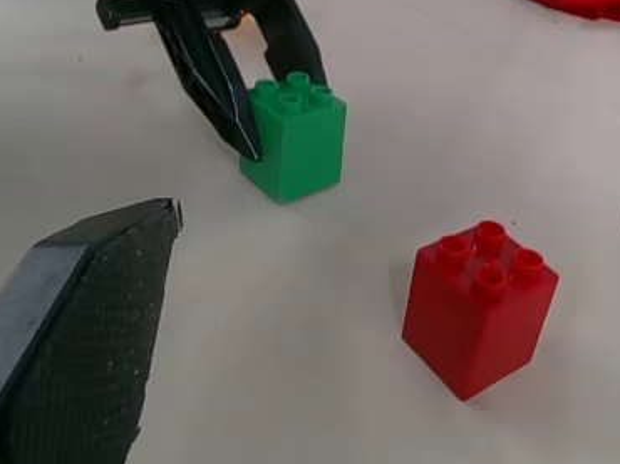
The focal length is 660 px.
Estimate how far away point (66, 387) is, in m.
0.065
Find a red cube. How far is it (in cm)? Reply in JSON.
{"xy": [483, 290], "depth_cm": 18.2}
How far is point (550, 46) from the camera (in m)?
0.461
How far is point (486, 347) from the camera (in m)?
0.189
